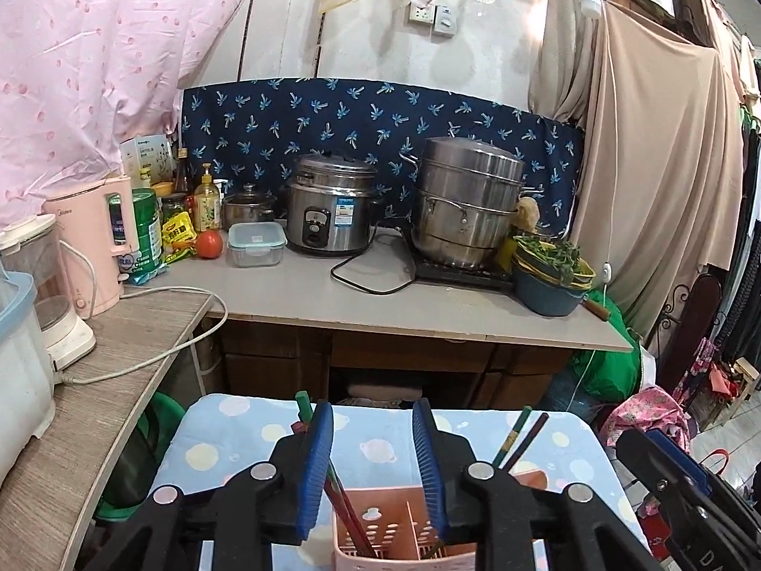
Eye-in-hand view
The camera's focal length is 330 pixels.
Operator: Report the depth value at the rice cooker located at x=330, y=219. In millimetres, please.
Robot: Approximately 821 mm
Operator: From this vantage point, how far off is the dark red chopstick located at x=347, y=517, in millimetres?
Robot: Approximately 214 mm
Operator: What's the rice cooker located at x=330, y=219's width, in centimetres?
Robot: Approximately 22.7 cm
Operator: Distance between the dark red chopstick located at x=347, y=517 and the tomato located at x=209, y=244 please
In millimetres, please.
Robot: Approximately 775 mm
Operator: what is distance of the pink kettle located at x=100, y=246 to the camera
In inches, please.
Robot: Approximately 17.9 in
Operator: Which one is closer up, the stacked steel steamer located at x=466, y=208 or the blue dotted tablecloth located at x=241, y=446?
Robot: The blue dotted tablecloth
